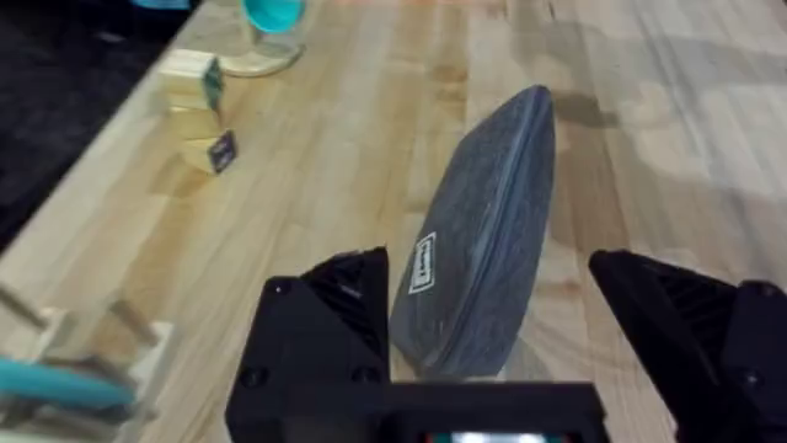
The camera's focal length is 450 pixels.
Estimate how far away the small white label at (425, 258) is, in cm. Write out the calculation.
Physical span ≈ 3.7 cm
Endpoints: (421, 291), (429, 234)
Span in the image = sqrt((429 - 421)^2 + (291 - 234)^2) = 58 px
Depth = focal length * physical span / span in the image = 450 * 3.7 / 58 = 28.7 cm
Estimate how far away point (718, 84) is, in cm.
50.3
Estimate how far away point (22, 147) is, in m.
1.434
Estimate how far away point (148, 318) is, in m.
0.290
